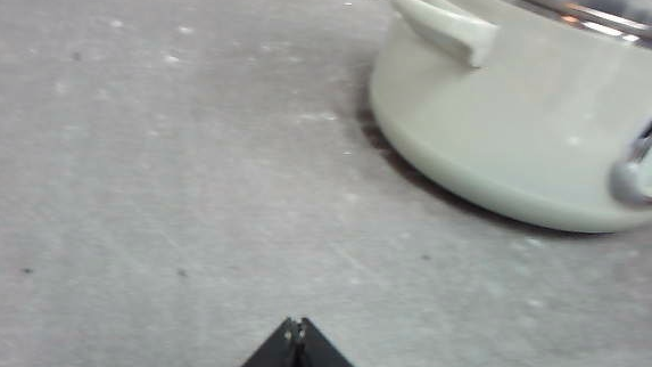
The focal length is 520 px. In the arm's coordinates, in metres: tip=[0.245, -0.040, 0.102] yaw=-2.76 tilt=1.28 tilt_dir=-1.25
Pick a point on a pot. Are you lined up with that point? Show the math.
Pot: at (516, 106)
Going straight down, the gripper lands: below the image
Error right in the image ~ 0.127 m
Error up in the image ~ 0.186 m
Image right, in the arm's axes = (cos(yaw), sin(yaw)) = (cos(-2.76), sin(-2.76)) = (-0.928, -0.372)
Image up, in the arm's axes = (-sin(yaw), cos(yaw)) = (0.372, -0.928)
Move = error right * image right + error up * image up = 0.127 * (-0.928, -0.372) + 0.186 * (0.372, -0.928) = (-0.049, -0.220) m
New position = tip + move = (0.245, -0.040) + (-0.049, -0.220) = (0.196, -0.260) m
Distance to move = sqrt((-0.049)**2 + (-0.220)**2) = 0.225 m
Lined up (within 0.02 m)? 0.225 >= 0.02, so no
